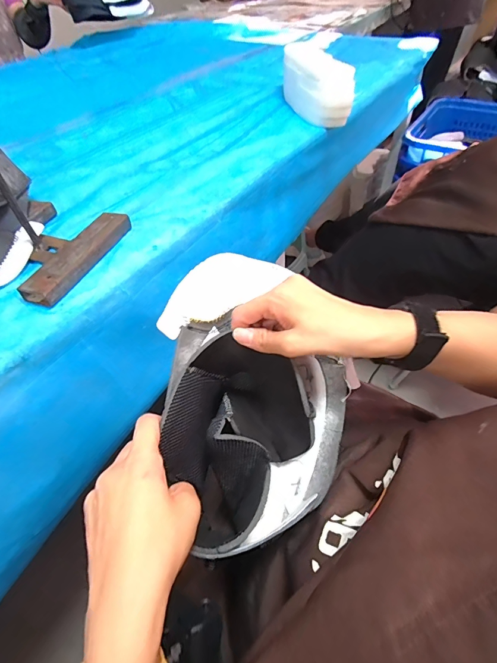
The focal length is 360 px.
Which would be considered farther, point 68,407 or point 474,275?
point 474,275

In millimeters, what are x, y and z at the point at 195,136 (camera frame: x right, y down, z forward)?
(-102, -377, 690)

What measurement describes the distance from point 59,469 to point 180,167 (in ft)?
1.583

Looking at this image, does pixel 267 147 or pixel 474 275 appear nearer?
pixel 267 147

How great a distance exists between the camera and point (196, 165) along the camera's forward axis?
60.0cm

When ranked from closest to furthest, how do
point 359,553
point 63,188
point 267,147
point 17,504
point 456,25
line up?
point 359,553 → point 17,504 → point 63,188 → point 267,147 → point 456,25

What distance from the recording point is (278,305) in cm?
30.4

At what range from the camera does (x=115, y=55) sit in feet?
4.008

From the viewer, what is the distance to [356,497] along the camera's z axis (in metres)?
0.284

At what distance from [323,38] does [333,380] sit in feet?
4.663

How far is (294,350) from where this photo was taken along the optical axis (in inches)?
11.75

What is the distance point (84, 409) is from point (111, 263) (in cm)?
17.4

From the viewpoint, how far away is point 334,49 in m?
1.153

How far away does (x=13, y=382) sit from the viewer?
34.2 centimetres

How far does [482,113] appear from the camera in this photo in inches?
56.07

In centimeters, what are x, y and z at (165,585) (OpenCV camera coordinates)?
(-5.0, 15.3, 21.5)

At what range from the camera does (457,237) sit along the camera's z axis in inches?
29.52

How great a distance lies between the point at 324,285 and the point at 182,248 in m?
0.727

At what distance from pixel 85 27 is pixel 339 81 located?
4.210 ft

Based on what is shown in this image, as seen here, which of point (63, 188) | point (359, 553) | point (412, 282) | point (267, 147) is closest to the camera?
point (359, 553)

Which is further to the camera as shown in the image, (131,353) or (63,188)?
(63,188)

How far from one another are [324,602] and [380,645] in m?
0.036

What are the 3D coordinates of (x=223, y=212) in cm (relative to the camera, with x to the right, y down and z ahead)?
(-3.7, -17.4, 52.1)
